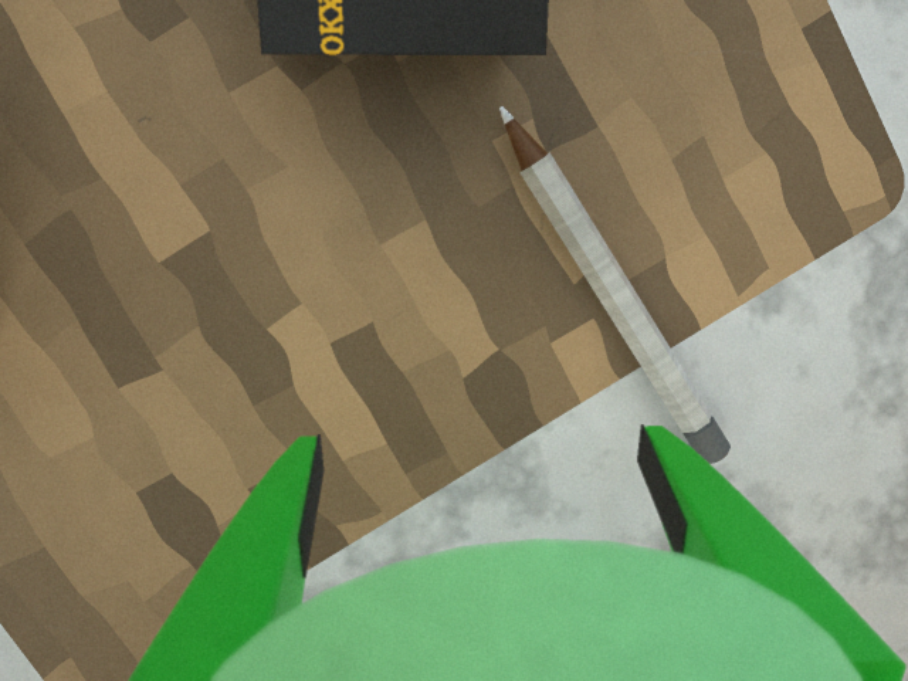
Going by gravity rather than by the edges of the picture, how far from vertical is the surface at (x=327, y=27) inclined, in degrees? 76°
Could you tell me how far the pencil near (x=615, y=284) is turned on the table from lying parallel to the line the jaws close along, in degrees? 58°
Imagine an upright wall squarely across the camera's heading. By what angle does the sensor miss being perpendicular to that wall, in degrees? 11°
